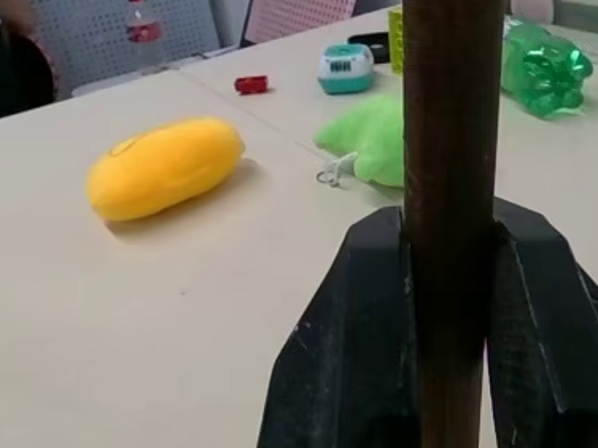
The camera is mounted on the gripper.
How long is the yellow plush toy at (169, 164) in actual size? approximately 108 millimetres
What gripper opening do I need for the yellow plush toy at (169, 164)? approximately 53 millimetres
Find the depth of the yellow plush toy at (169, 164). approximately 414 millimetres
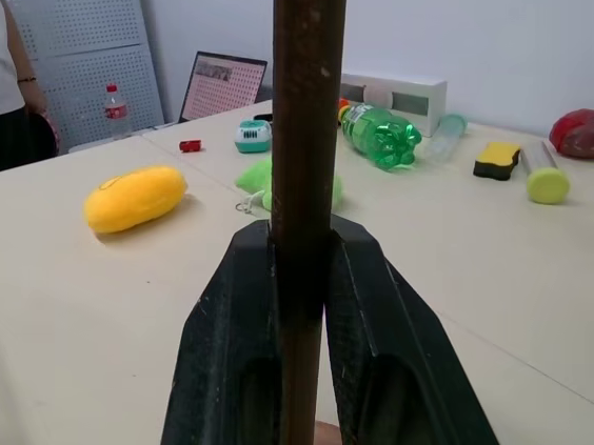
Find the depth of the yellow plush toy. approximately 413 millimetres
